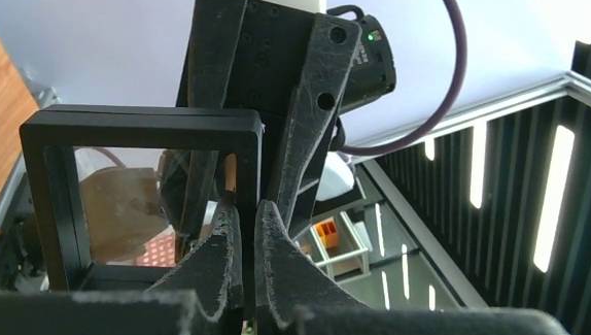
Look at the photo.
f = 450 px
Query: Find the distance between the spot at <458, 203> and the camera. In meters, please.
Result: ~4.20 m.
Query: distance from camera to the spot at <453, 282>, in meters?
Result: ~4.17 m.
Query: Depth of the spot at <96, 281> from the viewer, in meters?
Result: ~0.16 m.
Query: Could you tell me how far apart the spot at <486, 274> and the spot at <575, 91> really are, in meters?
Result: ~3.51 m.
Query: From the spot at <458, 203>, how far is the spot at <96, 281>, in meters?
Result: ~4.33 m.
Query: Along the viewing direction, how far away is the spot at <486, 274>, in meters?
Result: ~4.05 m.
Query: Could you estimate how far the spot at <405, 180> is from the camera, in meters?
Result: ~4.73 m.
Query: Distance of the spot at <575, 91> from the lens, in meters?
Result: ~0.91 m.
